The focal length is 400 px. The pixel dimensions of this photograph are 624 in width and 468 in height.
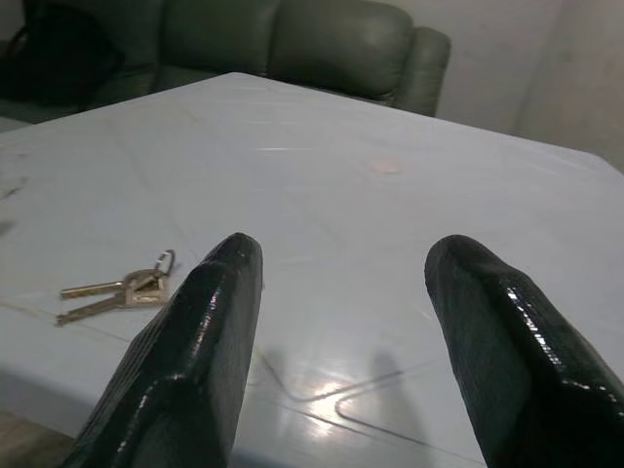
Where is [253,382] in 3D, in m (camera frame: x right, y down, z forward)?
(-0.027, 0.073, 0.189)

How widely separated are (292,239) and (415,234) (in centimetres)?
11.2

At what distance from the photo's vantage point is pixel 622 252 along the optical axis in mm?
386

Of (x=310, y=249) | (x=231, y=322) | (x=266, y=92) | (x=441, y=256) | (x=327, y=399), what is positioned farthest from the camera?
(x=266, y=92)

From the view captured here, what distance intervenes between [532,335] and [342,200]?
32.6 centimetres

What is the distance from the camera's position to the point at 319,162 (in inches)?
18.49

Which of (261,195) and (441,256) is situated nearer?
(441,256)

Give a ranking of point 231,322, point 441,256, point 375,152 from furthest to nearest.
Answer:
point 375,152 → point 441,256 → point 231,322

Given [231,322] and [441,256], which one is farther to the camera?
[441,256]

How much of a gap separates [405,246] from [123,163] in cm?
27.4

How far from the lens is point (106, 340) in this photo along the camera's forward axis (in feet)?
0.646

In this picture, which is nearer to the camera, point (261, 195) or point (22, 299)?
point (22, 299)

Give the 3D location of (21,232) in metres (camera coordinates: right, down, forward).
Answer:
(-0.191, 0.003, 0.263)

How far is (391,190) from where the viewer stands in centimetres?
42.6

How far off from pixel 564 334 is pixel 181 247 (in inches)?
9.69

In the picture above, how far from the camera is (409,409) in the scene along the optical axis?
0.620 ft

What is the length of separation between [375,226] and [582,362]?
28.8 centimetres

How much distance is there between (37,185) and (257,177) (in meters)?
0.186

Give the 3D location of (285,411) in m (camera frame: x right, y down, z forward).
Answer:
(-0.011, 0.083, 0.179)

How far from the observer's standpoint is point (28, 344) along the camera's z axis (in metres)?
0.191

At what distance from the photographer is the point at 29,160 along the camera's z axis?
1.164ft

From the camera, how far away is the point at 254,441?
0.547 feet

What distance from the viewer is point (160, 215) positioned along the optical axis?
0.306m
